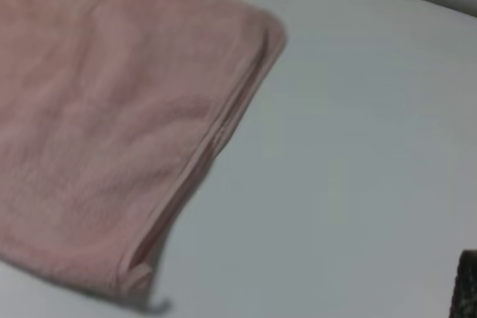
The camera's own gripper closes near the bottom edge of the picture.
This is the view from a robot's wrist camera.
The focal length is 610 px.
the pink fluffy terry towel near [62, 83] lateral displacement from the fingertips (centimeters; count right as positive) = -10.6
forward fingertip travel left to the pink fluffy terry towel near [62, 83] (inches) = 14.3
